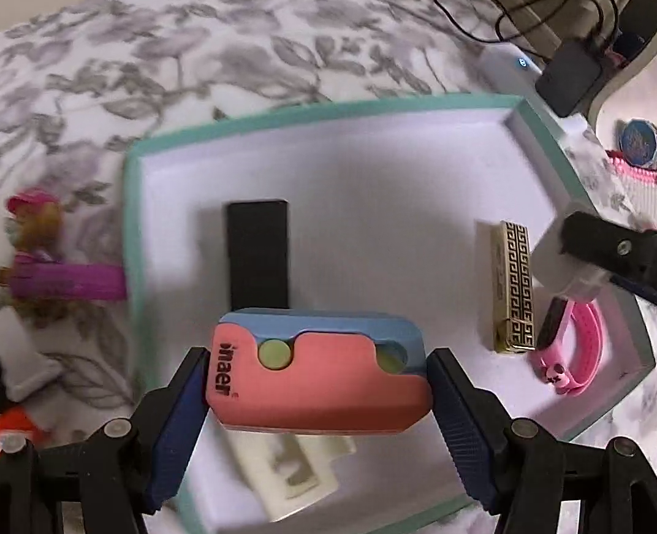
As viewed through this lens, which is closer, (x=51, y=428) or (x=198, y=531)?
(x=198, y=531)

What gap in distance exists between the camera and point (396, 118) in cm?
23.9

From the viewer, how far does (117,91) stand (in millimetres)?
238

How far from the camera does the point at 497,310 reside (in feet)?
0.663

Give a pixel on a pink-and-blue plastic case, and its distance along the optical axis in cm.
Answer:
(325, 381), 10.6 cm

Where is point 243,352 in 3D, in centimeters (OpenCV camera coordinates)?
(-2.5, 2.5, 10.6)

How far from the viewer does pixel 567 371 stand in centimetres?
18.1

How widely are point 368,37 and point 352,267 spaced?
22.7 centimetres

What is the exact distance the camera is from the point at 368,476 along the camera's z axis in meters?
0.166

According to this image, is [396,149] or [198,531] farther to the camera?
[396,149]

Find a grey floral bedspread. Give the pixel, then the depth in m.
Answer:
[11,94], 0.230 m

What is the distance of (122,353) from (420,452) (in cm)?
16.3

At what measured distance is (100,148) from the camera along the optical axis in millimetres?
217

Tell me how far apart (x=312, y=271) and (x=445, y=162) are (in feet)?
0.410

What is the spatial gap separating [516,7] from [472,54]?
231mm

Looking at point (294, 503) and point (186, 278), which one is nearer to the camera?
point (294, 503)

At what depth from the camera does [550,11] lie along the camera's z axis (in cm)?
41.9

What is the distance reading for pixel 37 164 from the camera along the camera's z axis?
0.678ft

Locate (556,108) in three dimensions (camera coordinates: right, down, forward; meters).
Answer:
(0.192, -0.130, 0.252)
